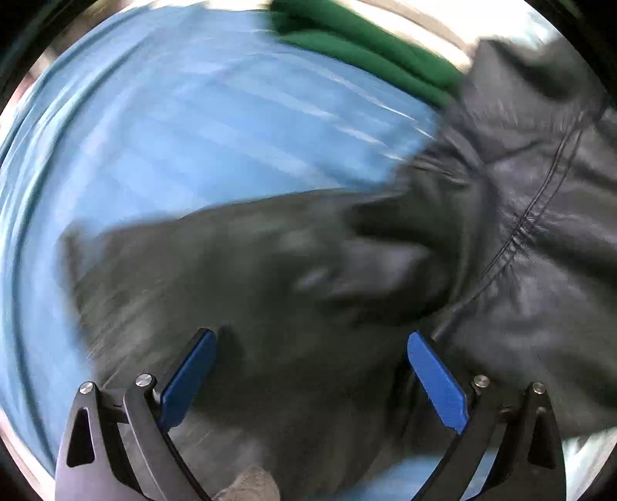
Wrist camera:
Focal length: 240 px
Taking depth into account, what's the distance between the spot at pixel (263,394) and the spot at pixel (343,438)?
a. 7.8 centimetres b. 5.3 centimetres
b.
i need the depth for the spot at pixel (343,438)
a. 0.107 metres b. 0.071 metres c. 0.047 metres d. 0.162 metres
a.
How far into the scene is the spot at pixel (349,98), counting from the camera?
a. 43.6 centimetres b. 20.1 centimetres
b.
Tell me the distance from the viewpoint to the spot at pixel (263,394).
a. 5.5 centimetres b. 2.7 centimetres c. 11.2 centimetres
c.
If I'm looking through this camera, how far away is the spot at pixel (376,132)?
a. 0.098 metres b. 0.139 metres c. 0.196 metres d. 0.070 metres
c.
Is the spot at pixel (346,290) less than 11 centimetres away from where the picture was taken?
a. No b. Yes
a.
